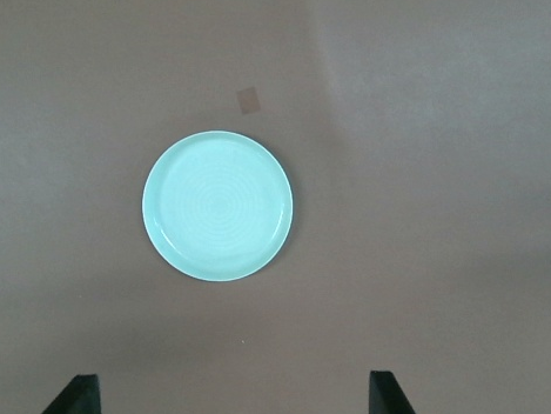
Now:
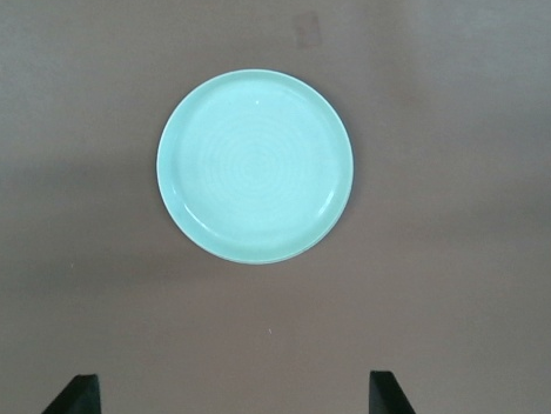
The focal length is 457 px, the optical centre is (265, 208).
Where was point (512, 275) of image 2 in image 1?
[439, 278]
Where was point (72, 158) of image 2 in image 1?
[79, 210]
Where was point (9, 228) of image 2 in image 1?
[32, 270]
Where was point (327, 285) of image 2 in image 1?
[286, 298]
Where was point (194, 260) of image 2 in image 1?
[177, 285]
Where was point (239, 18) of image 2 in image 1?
[197, 97]
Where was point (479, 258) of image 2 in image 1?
[409, 265]
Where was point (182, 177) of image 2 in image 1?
[163, 217]
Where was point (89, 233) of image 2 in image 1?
[94, 269]
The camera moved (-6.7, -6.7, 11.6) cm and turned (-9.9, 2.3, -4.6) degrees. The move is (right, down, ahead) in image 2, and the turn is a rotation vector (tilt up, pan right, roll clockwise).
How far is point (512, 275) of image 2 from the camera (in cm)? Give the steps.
In image 1: (439, 278)
Lens distortion: small
With the camera's turn undone = (439, 278) rotated by (9.9, -2.3, 4.6) degrees = (413, 211)
Shift in x = 413 - 512 = -99 px
Pixels from centre = 413 - 265 = 148 px
Depth = (focal length * move right - pixels from centre * move ahead) / shift = (457 * (-6.7) - 148 * 11.6) / (-99) = (-3061.9 - 1716.8) / (-99) = -4778.7 / (-99) = 48.3 cm
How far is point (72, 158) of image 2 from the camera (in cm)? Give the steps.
In image 1: (79, 210)
Lens distortion: small
With the camera's turn undone = (79, 210) rotated by (9.9, -2.3, 4.6) degrees = (57, 113)
Shift in y = 113 - 158 = -45 px
Pixels from centre = 113 - 208 = -95 px
Depth = (focal length * move down - pixels from centre * move ahead) / shift = (457 * (-6.7) - (-95) * 11.6) / (-45) = (-3061.9 - (-1102)) / (-45) = -1959.9 / (-45) = 43.6 cm
